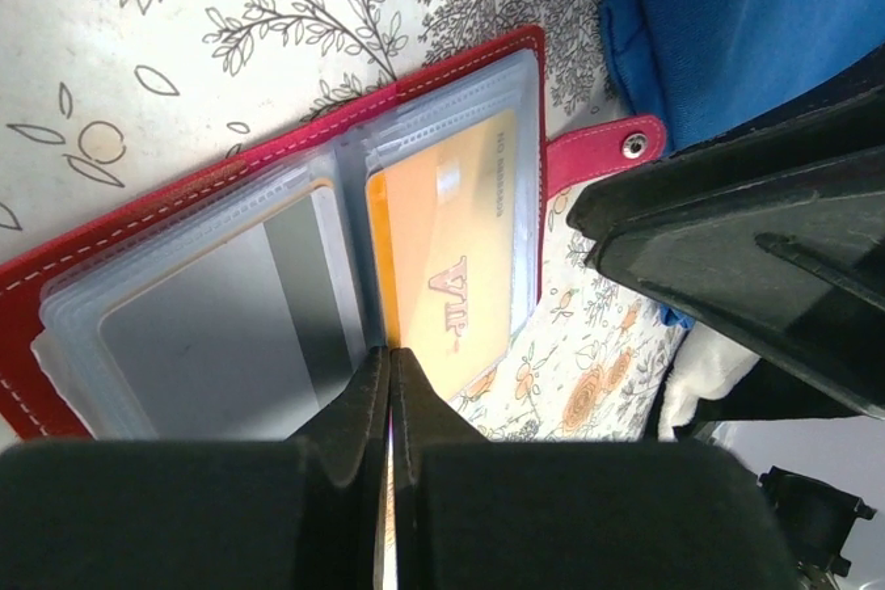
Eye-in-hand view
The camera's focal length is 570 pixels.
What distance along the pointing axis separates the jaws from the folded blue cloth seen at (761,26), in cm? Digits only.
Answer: 12.3
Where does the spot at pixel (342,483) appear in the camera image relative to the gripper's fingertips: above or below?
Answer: below
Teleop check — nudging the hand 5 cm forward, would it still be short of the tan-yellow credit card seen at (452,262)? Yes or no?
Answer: no
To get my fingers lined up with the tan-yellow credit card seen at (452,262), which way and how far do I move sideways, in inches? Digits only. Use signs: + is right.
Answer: 0.6
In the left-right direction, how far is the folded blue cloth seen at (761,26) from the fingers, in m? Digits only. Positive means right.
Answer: 0.135
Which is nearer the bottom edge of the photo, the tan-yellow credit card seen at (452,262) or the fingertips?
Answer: the fingertips
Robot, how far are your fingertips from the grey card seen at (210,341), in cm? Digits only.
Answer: 5.4
